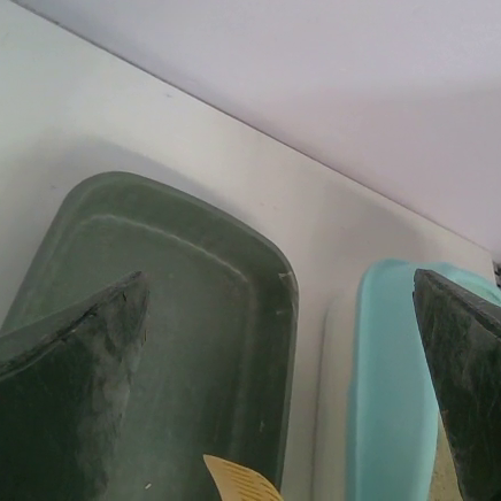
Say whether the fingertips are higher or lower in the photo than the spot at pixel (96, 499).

Higher

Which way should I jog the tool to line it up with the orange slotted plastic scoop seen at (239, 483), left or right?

Left!

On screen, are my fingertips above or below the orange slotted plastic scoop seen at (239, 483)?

Above

